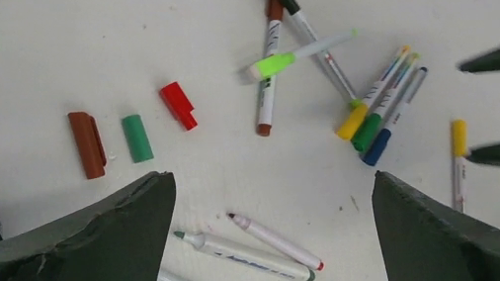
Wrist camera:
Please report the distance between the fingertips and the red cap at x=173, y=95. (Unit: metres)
It's 0.140 m.
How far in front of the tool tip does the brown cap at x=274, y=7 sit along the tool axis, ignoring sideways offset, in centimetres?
Around 21.0 cm to go.
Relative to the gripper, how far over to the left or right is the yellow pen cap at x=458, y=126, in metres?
From here, 0.202 m to the right.
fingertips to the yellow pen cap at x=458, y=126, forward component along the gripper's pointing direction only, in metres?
The yellow pen cap at x=458, y=126: 0.197 m.
